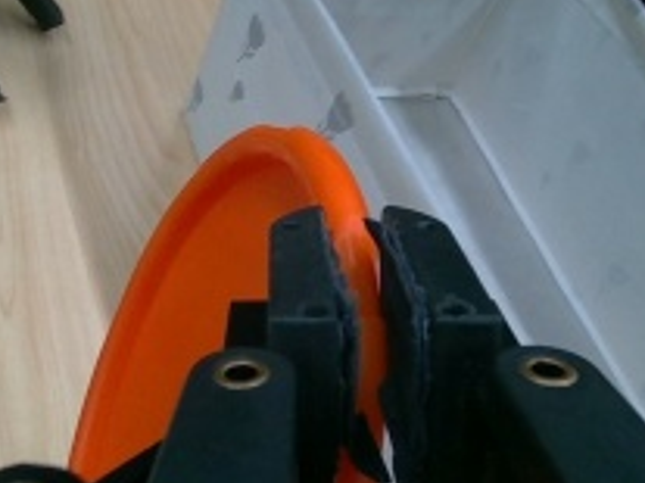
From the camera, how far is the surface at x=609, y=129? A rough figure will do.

Around 0.51 metres.

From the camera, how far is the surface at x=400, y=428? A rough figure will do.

Around 0.09 metres.

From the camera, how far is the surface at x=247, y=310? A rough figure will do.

Around 0.10 metres.

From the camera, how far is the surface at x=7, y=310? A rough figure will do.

Around 0.38 metres.

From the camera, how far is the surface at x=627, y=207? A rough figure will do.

Around 0.50 metres.

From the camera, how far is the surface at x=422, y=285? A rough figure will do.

Around 0.09 metres.

